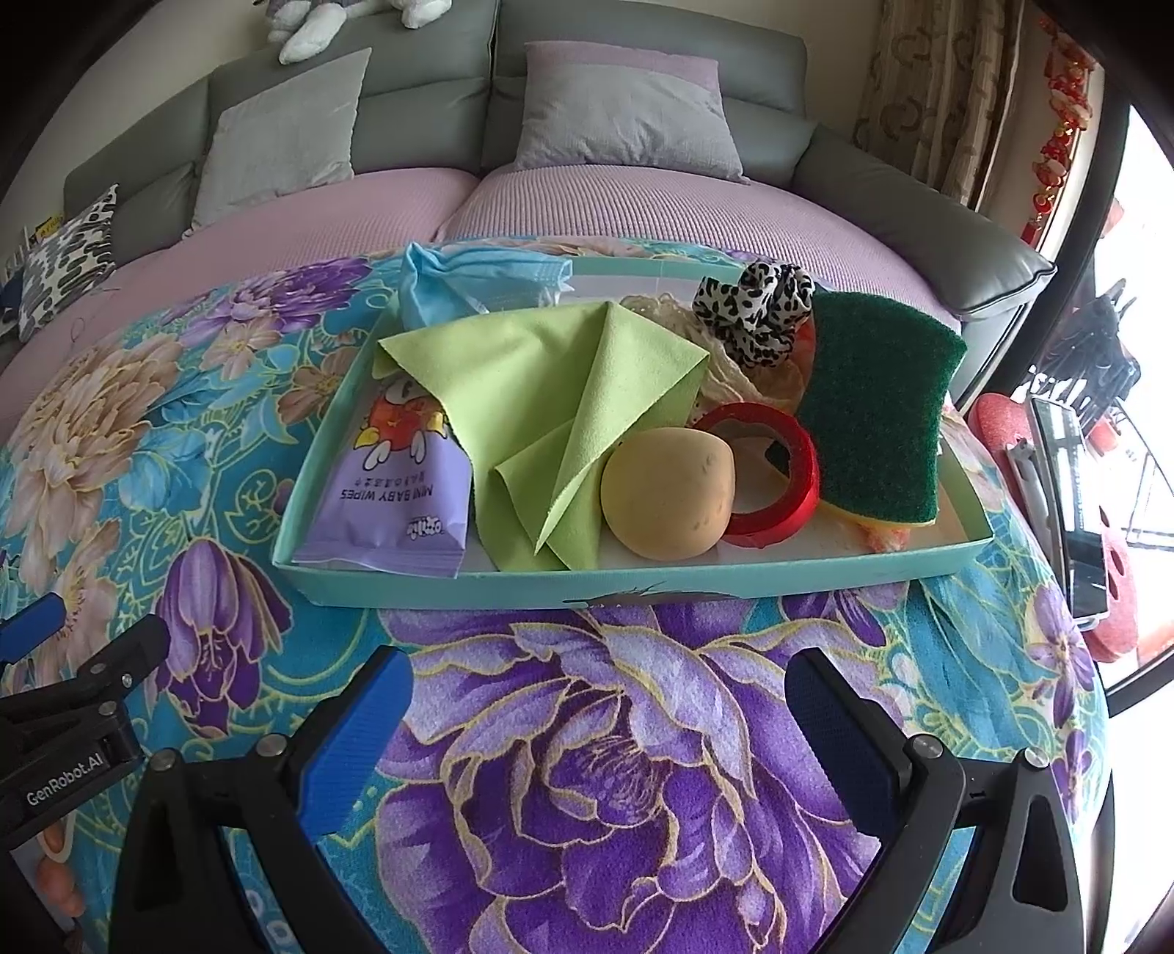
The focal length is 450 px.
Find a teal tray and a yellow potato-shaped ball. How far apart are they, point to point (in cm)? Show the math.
Teal tray: at (734, 583), depth ≈ 14.3 cm
Yellow potato-shaped ball: at (668, 494), depth ≈ 14.9 cm
Offset in the image plane ≈ 3.6 cm
Depth offset = 14.9 − 14.3 = 0.6 cm
Distance = √(offset in the image plane² + depth offset²) = √(3.6² + 0.6²) = 3.6 cm
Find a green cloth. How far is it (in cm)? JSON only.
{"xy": [565, 388], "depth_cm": 17.2}
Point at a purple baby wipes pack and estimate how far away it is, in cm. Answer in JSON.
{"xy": [400, 492], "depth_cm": 13.6}
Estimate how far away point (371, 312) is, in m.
0.269
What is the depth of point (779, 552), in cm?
16.9
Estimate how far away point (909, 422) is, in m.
0.144
